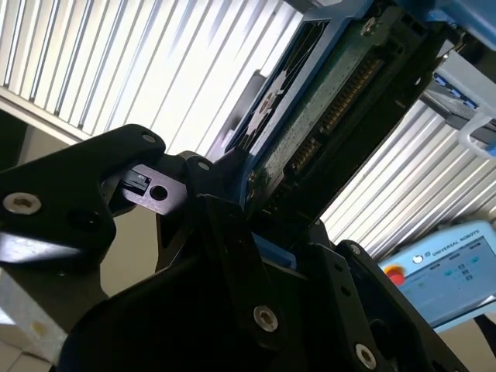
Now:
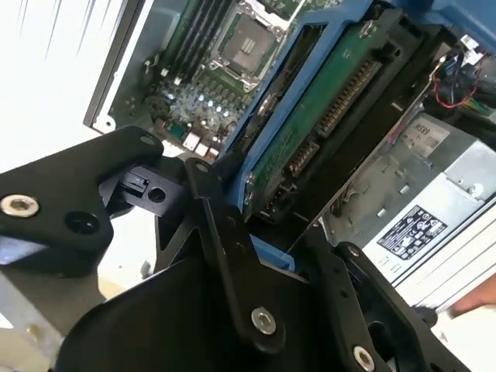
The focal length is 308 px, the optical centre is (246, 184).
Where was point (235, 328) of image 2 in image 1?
on the gripper
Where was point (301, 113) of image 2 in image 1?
moved
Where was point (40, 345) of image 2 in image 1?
on the gripper
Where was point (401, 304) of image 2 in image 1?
on the gripper
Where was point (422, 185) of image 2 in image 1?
out of view
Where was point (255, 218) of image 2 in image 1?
moved
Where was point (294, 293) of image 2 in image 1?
on the gripper
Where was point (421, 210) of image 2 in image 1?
out of view
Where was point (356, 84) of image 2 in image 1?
moved
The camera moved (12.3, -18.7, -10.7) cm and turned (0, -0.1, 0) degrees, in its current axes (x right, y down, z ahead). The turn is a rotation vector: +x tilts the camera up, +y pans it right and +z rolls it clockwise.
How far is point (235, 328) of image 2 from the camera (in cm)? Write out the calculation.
Match in image 1: it moves with the camera, so can't triangulate
Estimated depth ≈ 6.1 cm
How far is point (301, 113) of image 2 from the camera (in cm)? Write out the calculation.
Match in image 1: it moved, so can't triangulate
Estimated depth ≈ 11.9 cm
